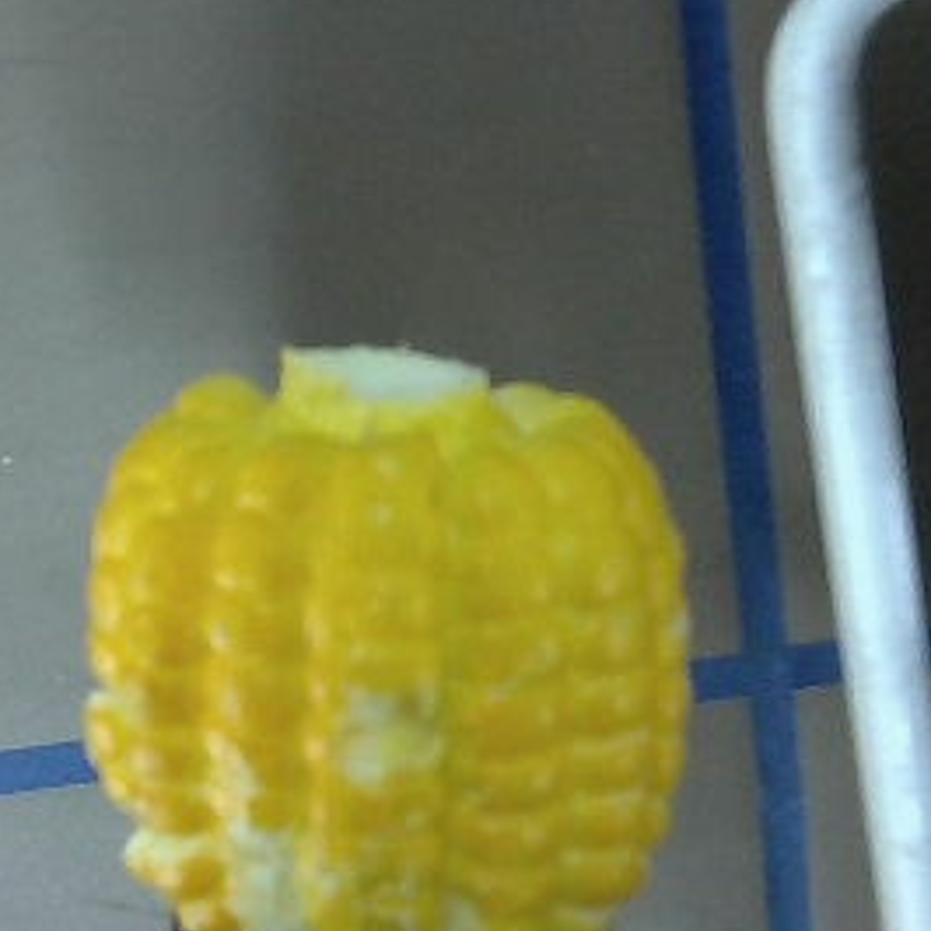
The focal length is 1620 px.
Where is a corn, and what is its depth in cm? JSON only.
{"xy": [390, 715], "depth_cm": 11.2}
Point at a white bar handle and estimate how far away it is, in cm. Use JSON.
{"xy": [834, 267], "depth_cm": 20.4}
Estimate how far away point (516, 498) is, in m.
0.12
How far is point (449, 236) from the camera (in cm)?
35.3
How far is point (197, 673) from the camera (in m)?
0.12
